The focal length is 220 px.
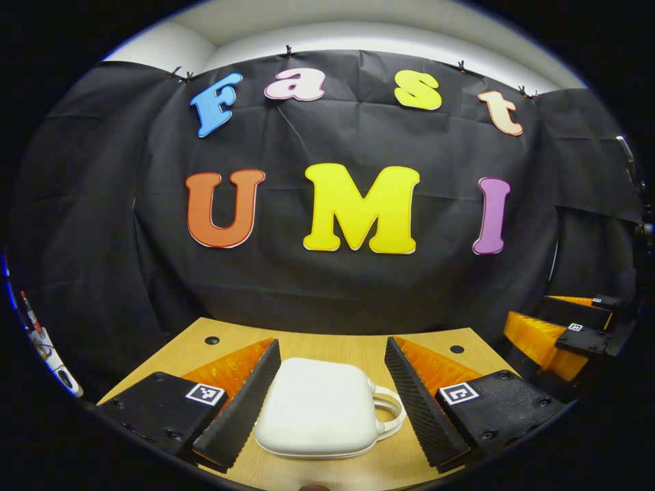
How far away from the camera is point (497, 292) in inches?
24.15

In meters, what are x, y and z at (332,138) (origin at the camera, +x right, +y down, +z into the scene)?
(0.012, -0.372, 0.585)

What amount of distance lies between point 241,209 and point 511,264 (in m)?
0.973

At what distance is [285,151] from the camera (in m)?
0.602

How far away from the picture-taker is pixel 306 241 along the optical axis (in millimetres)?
631

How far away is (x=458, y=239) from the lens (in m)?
0.602

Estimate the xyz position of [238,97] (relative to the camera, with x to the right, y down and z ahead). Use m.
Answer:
(-0.342, -0.629, 0.572)

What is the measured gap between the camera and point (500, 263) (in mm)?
596

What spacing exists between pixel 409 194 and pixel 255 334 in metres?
0.704

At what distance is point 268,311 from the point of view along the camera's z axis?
668mm

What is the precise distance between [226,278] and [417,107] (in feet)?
3.020

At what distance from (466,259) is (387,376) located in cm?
48.4

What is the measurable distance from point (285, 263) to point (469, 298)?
653 mm

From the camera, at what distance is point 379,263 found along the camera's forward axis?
63.0 cm

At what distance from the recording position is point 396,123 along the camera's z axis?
563 millimetres

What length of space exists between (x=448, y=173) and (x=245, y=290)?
784 mm

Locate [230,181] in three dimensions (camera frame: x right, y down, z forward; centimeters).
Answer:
(-31.5, -23.3, 62.0)

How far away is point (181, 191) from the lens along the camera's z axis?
2.052ft
